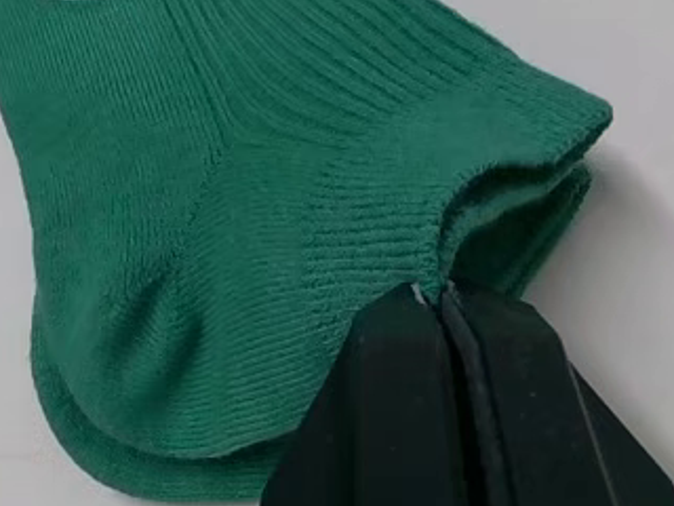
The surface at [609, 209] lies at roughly 139 mm from the camera.
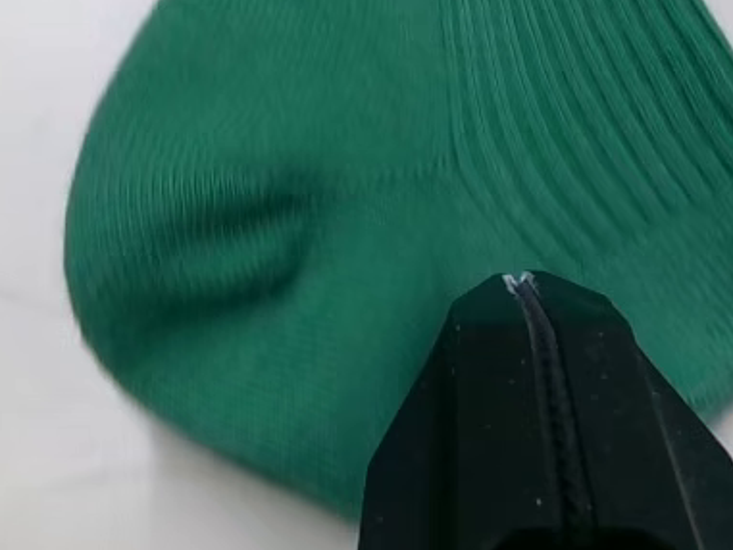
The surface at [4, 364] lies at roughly 97 mm from the camera.
